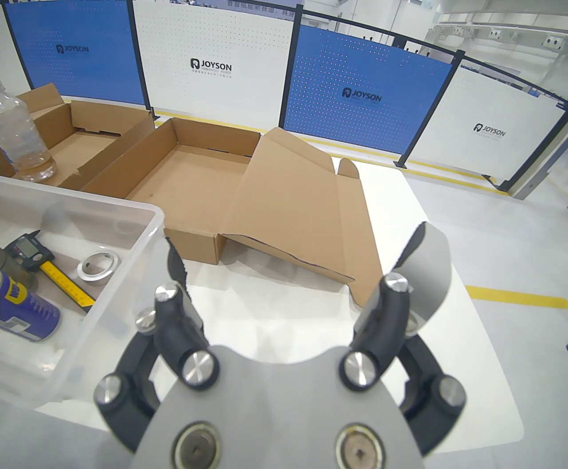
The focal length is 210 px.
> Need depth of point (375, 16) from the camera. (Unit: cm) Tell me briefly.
I'd say 204.7 cm.
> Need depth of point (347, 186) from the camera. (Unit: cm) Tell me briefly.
I'd say 50.1 cm.
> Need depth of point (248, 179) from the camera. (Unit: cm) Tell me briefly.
I'd say 36.0 cm.
